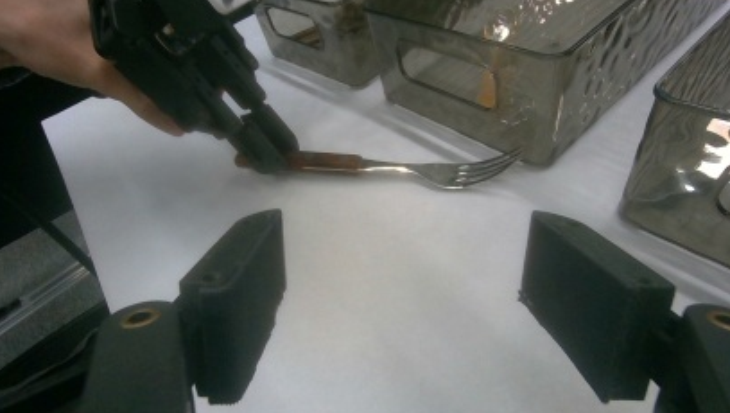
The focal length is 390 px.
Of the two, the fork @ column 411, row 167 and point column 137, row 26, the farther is the fork @ column 411, row 167.
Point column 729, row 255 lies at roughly 169 mm from the camera.
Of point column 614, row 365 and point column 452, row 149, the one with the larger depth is point column 452, row 149.
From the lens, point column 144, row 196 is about 316 mm away.
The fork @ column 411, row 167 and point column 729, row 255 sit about 167 mm from each other.
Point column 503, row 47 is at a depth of 201 mm.
